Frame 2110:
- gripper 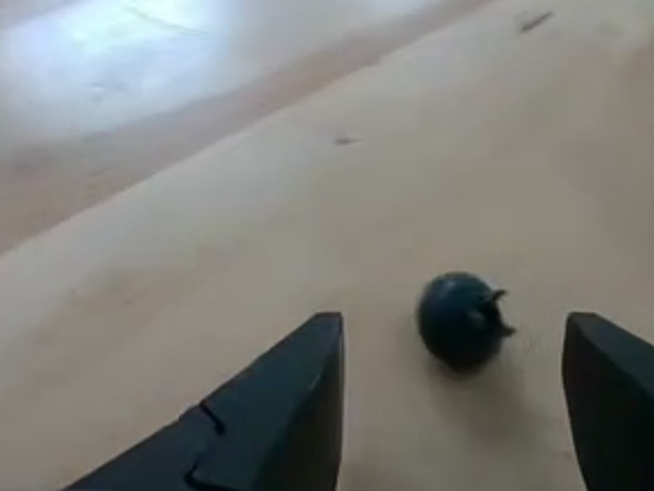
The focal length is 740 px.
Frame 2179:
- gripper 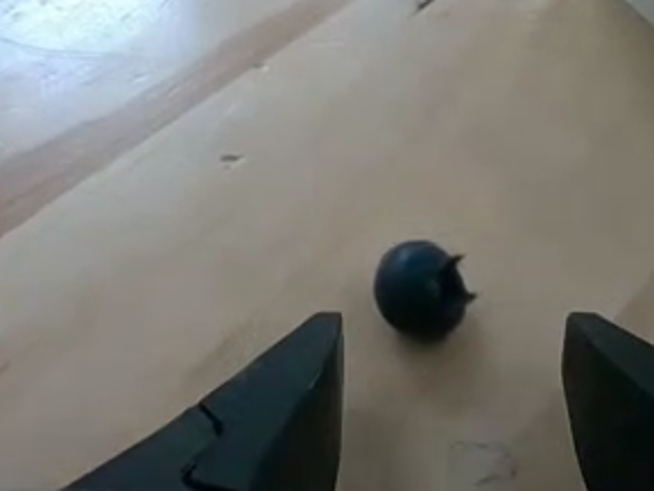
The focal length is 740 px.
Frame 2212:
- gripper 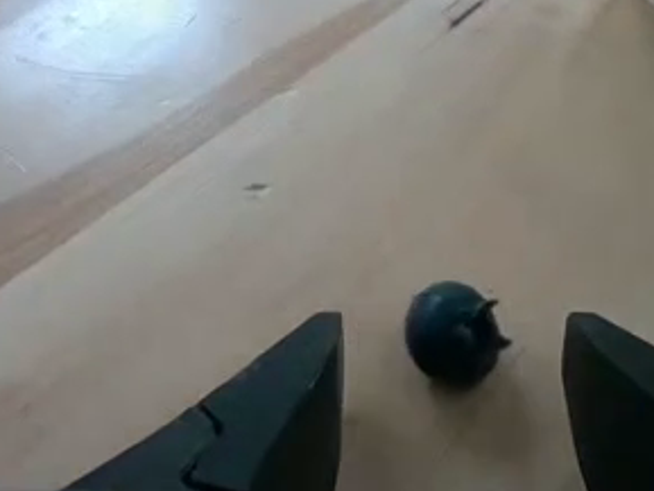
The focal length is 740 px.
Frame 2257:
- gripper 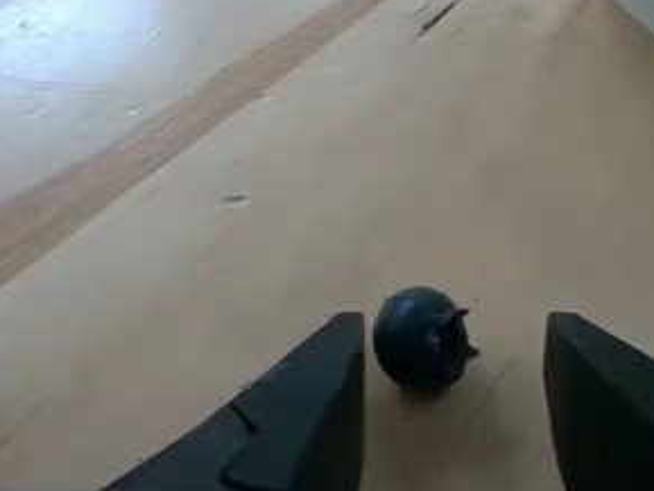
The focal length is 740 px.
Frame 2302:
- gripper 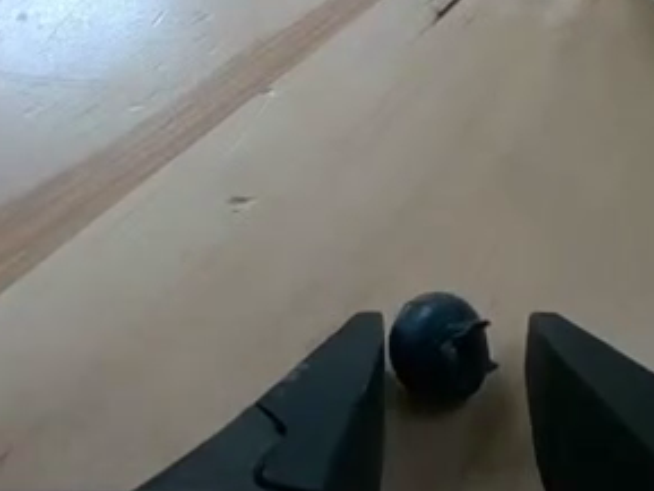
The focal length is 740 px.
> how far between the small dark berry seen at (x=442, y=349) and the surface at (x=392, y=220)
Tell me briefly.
About 3 centimetres, straight-line.
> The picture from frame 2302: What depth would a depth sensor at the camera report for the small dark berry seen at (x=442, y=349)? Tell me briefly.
10 centimetres.
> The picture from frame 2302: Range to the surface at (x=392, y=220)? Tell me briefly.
Around 13 centimetres.
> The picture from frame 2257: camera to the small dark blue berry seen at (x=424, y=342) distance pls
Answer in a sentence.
That's 11 centimetres.
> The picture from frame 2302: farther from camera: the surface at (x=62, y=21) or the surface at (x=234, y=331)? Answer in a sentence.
The farther one is the surface at (x=62, y=21).
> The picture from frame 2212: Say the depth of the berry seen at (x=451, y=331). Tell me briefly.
Estimated at 11 centimetres.
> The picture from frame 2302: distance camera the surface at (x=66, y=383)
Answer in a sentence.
I'd say 12 centimetres.
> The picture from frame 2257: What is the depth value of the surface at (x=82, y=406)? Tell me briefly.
About 12 centimetres.
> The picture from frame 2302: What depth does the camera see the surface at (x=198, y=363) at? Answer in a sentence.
The depth is 12 centimetres.
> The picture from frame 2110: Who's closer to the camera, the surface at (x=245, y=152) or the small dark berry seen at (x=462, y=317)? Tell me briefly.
Looks like the small dark berry seen at (x=462, y=317).
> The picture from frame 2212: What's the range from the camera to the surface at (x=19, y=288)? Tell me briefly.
Approximately 13 centimetres.
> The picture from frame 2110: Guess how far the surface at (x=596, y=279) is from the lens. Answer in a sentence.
The camera is 13 centimetres from the surface at (x=596, y=279).
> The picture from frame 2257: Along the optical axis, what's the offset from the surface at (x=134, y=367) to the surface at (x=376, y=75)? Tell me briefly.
Looks like 3 centimetres.
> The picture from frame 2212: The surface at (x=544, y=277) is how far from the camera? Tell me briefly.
Maybe 12 centimetres.
